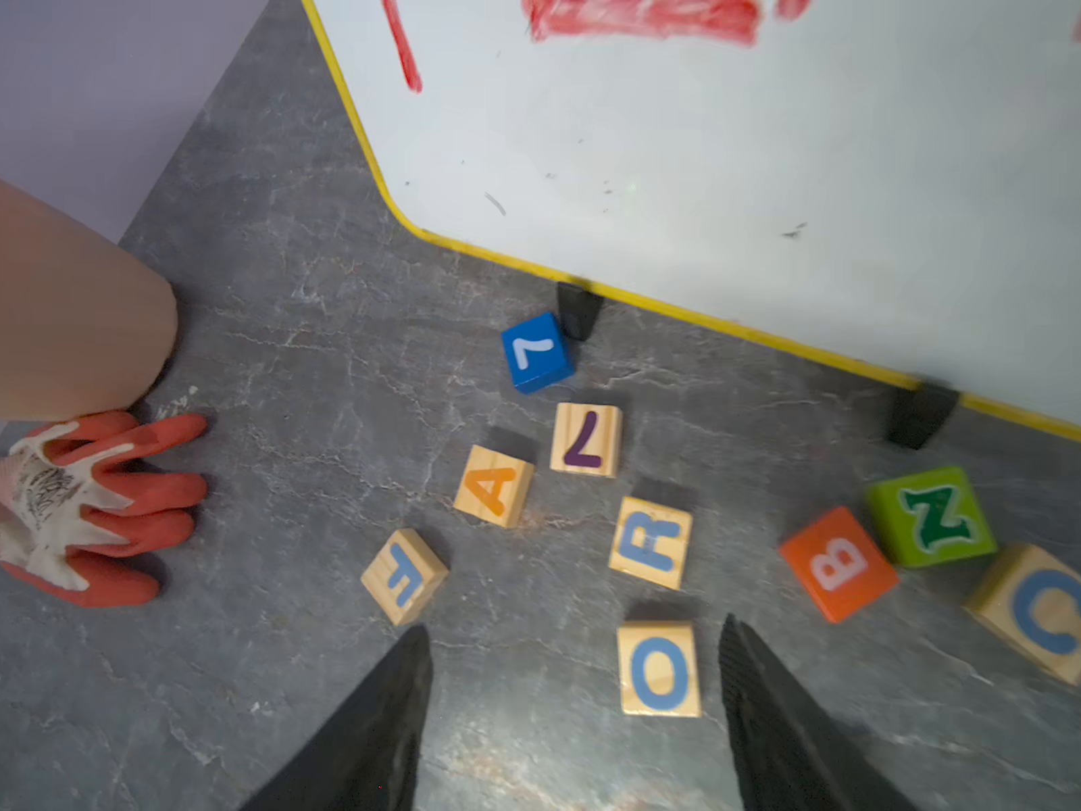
Q1. Which is at less depth: the block or the orange glove?
Options: the orange glove | the block
A1. the block

Q2. The block less wide than 10 millimetres?
Options: No | Yes
A2. No

